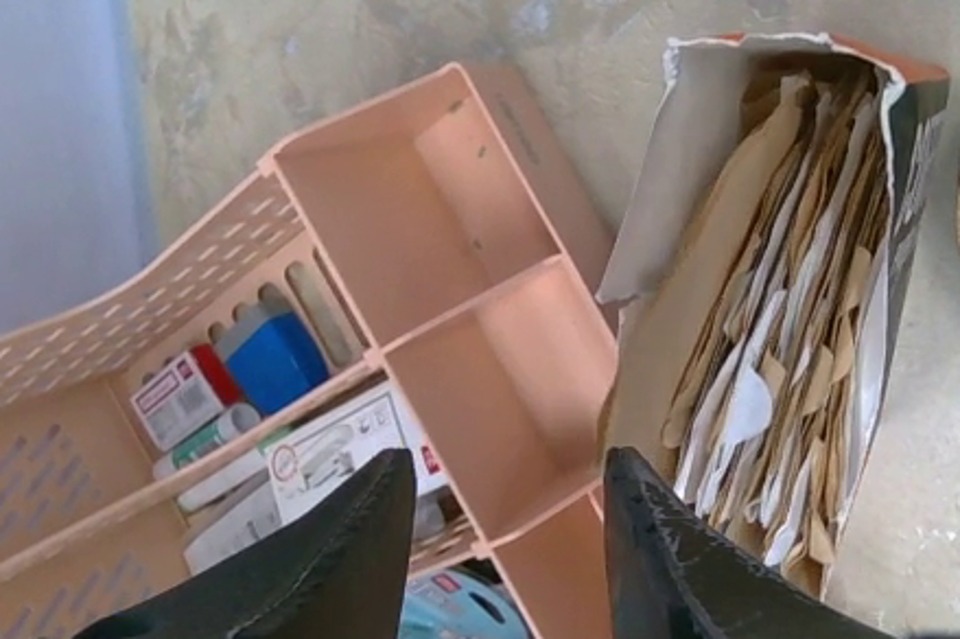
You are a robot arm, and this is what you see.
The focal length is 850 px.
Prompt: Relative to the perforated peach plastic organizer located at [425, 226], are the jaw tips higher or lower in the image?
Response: lower

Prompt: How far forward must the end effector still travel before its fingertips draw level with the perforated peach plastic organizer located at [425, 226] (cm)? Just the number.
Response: 19.3

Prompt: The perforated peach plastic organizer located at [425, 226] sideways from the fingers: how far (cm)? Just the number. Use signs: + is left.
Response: +4.6

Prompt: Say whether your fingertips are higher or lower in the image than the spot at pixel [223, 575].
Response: higher

